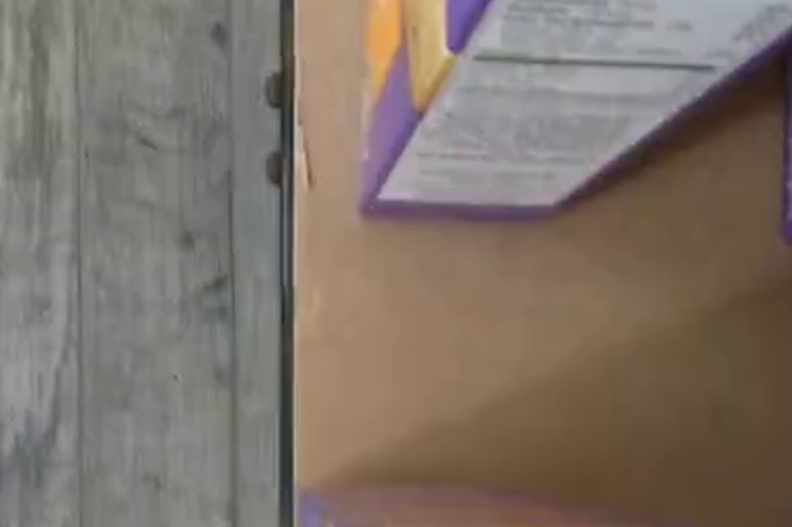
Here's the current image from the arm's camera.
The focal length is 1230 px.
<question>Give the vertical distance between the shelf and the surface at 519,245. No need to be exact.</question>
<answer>Its height is 0 millimeters.</answer>
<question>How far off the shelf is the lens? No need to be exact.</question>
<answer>It's 315 millimeters up.</answer>
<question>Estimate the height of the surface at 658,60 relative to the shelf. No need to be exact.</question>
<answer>Its height is 131 millimeters.</answer>
